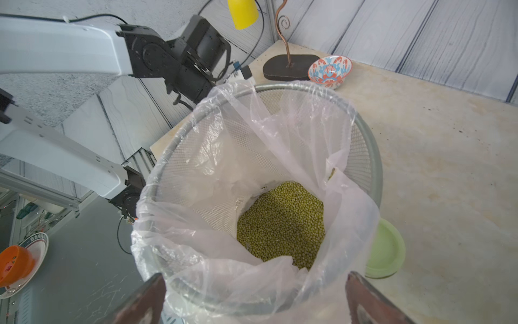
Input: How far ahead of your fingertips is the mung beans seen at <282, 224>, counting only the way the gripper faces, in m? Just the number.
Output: 0.219
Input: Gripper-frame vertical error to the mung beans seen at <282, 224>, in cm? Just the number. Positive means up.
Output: -16.1
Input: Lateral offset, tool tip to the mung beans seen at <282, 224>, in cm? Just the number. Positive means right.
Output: +5.1
